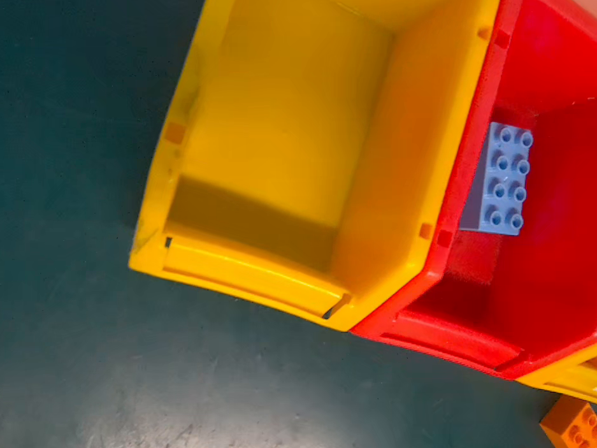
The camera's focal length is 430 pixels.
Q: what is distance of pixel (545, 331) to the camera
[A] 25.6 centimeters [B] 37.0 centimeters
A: A
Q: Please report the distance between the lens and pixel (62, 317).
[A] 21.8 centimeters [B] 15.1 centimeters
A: A
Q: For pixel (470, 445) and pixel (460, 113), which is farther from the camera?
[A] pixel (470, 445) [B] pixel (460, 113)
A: A
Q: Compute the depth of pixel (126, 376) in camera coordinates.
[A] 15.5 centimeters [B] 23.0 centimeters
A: B
